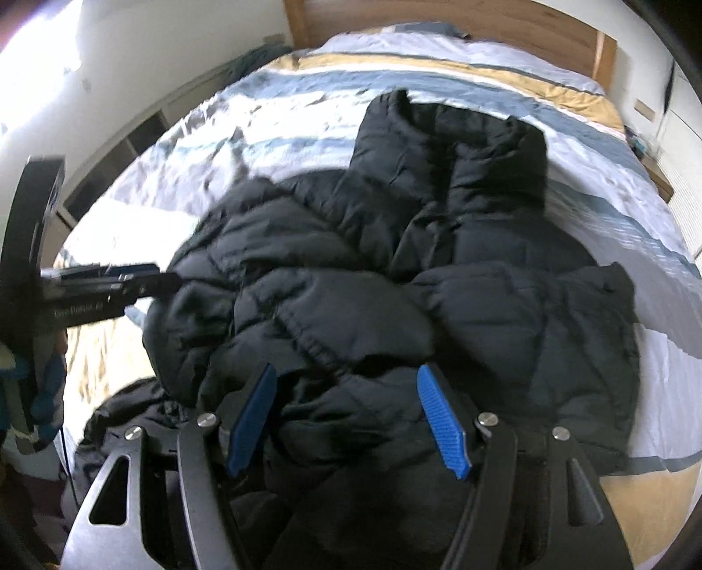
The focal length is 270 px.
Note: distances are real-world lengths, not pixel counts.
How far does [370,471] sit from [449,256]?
0.686 ft

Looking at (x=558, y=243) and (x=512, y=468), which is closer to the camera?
(x=512, y=468)

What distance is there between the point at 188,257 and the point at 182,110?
1.642 m

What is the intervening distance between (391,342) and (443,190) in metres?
0.245

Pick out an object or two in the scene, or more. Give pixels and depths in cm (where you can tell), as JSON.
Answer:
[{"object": "wooden headboard", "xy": [504, 26]}, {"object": "jacket", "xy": [438, 285], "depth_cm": 20.8}]

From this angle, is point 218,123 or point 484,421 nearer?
point 484,421

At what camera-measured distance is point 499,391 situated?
152 mm

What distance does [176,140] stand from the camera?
24.01 inches

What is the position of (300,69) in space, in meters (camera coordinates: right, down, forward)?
(-0.217, -1.031, 0.891)

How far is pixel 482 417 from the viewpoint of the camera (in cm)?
7.2

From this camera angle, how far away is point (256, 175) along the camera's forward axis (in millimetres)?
434

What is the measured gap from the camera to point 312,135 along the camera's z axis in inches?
19.11

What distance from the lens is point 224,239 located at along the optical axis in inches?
8.54

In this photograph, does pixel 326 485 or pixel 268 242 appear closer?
pixel 326 485

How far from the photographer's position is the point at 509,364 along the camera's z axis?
15.6 cm

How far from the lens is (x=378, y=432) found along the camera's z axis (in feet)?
0.405

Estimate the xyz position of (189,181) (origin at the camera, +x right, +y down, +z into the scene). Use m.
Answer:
(-0.332, -0.239, 0.458)

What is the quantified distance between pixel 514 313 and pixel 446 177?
0.702 ft
